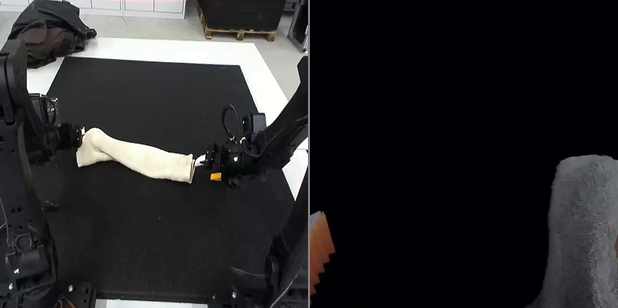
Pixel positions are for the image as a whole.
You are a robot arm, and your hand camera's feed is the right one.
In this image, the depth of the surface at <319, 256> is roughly 113 mm.
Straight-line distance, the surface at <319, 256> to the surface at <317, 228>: 10 mm.
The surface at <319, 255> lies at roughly 114 mm from the camera.
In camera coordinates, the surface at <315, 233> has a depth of 111 mm.
